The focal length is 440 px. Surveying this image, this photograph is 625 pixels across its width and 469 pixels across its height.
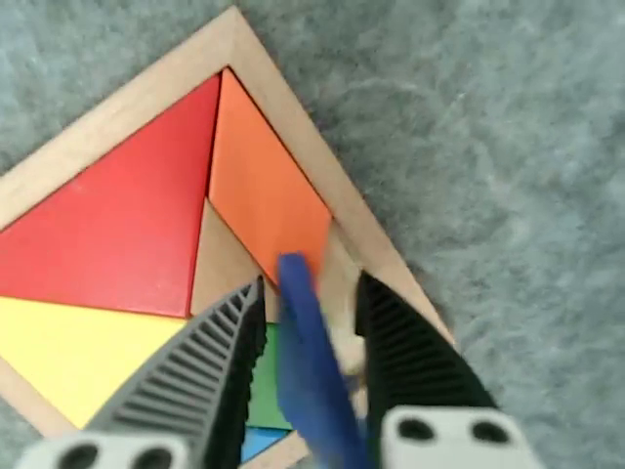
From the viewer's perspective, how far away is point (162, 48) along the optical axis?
122 millimetres

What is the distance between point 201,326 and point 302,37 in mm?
82

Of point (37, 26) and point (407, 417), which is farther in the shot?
point (37, 26)

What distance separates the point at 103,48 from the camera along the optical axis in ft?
0.399

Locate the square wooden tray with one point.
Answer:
(293, 102)

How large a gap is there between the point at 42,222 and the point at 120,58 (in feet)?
0.171

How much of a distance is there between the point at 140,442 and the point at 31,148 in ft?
0.323

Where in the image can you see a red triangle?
(116, 224)

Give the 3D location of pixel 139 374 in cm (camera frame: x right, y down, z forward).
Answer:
(-3.3, 2.9, 9.1)

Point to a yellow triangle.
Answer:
(78, 356)

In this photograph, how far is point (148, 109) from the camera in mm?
122

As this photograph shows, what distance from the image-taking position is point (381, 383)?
8.8cm

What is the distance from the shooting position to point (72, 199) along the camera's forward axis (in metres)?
0.128

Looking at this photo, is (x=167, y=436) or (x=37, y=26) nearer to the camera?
(x=167, y=436)

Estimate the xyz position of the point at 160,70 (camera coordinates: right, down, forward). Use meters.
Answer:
(-0.037, -0.043, 0.119)

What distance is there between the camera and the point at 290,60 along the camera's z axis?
126 millimetres

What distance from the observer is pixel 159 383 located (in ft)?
0.291

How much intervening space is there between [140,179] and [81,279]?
0.038 m

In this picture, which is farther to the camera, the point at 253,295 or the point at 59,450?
the point at 253,295

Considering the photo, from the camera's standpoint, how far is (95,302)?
13.8 cm
